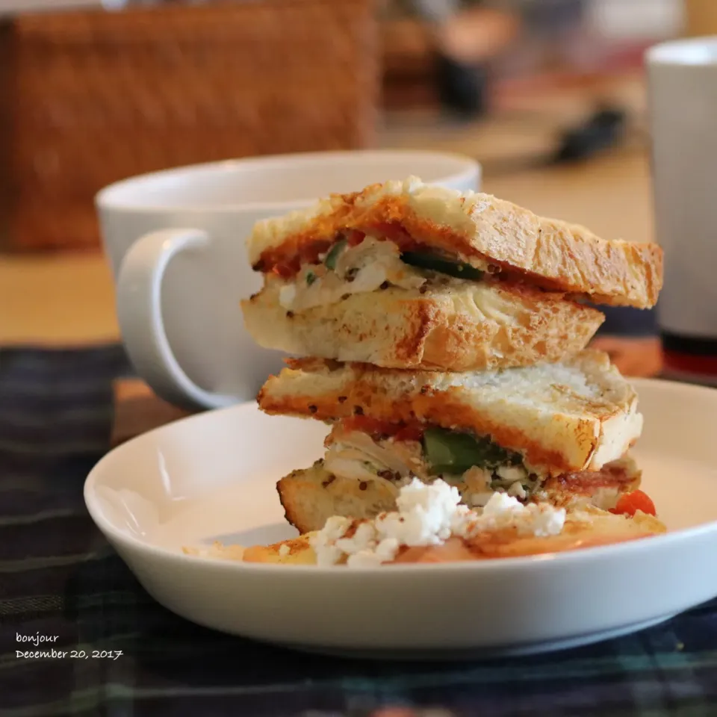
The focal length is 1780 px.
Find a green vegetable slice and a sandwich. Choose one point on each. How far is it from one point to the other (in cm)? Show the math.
Green vegetable slice: at (463, 452), depth ≈ 42.5 cm
Sandwich: at (449, 379), depth ≈ 42.6 cm
Offset across the image ≈ 1.8 cm
Depth offset = 42.6 − 42.5 = 0.1 cm
Straight-line distance = √(offset across the image² + depth offset²) = √(1.8² + 0.1²) = 1.8 cm
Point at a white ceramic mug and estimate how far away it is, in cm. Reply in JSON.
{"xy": [213, 264], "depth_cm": 54.6}
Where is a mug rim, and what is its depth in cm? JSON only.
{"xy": [274, 160], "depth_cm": 63.9}
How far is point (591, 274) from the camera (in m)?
0.442
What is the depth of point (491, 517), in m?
0.375
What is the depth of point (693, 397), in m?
0.483
